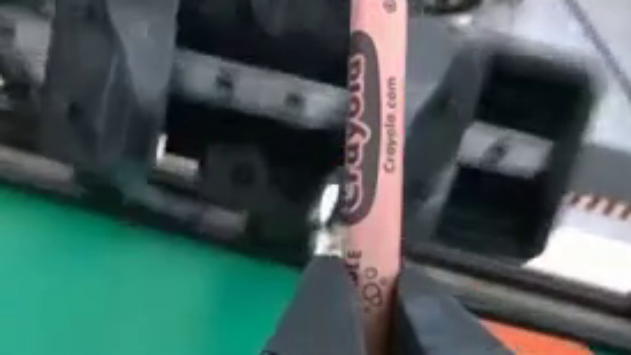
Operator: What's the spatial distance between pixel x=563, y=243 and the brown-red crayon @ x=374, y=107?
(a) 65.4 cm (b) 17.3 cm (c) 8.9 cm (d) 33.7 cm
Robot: a
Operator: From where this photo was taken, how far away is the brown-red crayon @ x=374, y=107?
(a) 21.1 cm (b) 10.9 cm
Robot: b
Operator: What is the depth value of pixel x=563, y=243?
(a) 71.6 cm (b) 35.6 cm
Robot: a
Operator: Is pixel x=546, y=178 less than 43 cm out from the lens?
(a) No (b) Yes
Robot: b
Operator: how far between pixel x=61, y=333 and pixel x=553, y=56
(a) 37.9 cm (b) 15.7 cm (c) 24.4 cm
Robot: a
